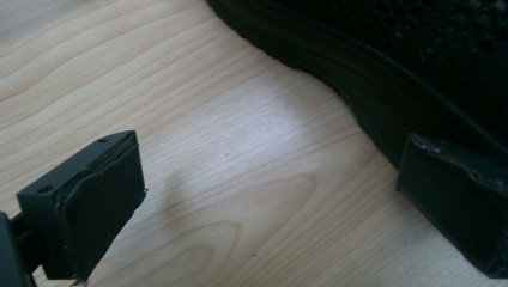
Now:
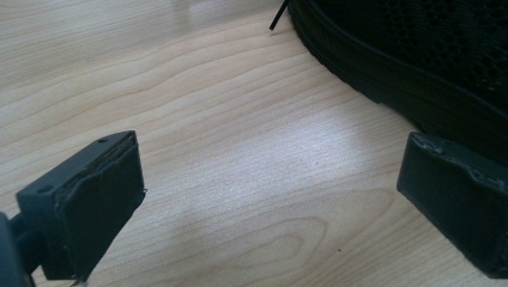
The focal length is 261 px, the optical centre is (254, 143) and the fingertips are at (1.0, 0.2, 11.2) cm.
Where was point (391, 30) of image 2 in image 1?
out of view
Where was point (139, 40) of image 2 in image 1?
[6, 28]
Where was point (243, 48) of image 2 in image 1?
[138, 22]
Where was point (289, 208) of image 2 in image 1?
[195, 215]
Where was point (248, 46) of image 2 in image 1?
[144, 18]
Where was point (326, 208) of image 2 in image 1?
[238, 208]
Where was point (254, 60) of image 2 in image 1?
[152, 36]
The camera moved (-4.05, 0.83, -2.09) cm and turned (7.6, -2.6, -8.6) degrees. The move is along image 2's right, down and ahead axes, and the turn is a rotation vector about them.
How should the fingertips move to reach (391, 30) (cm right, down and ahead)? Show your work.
In image 1: out of view, so can't triangulate
Estimated depth ≈ 12.3 cm
Right of the camera = (x - centre x) · depth / focal length = (391 - 254) · 12.3 / 261 = 6.5 cm
Down from the camera = (y - centre y) · depth / focal length = (30 - 143) · 12.3 / 261 = -5.3 cm
Offset = (right, down, depth) - fingertips = (6.5, -5.3, 12.3) - (1.0, 0.2, 11.2) = (5.5, -5.5, 1.1) cm
Is that point where the fingertips would close? no
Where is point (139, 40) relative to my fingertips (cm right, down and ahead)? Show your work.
In image 1: (6, 28)
Lens distortion: small
Corrected for the turn = (6, 28) rotated by (-7.6, 2.6, 8.6) degrees = (55, 40)
Parallax in x = 55 - 139 = -84 px
Pixels from centre = 55 - 254 = -199 px
Depth = (focal length · move right - pixels from centre · move ahead) / parallax = (261 · (-4.05) - (-199) · (-2.09)) / (-84) = (-1057.05 - 415.91) / (-84) = -1472.96 / (-84) = 17.5 cm
Right of the camera ≈ -7.8 cm
Down from the camera ≈ -7.1 cm
Offset = (right, down, depth) - fingertips = (-7.8, -7.1, 17.5) - (1.0, 0.2, 11.2) = (-8.8, -7.3, 6.3) cm
Is that point where the fingertips would close? no
